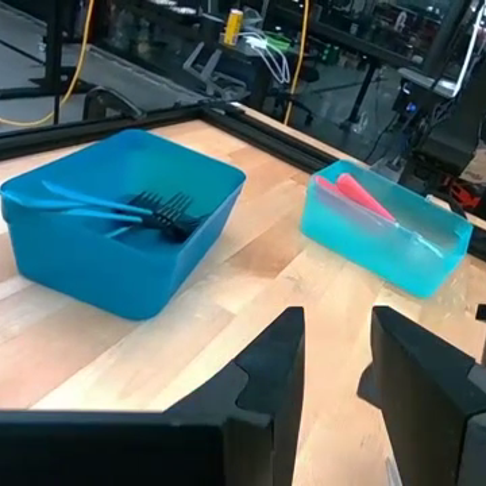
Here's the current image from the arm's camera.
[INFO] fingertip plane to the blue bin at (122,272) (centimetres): 17
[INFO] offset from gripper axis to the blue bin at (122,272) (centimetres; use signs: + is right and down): [-13, 6]
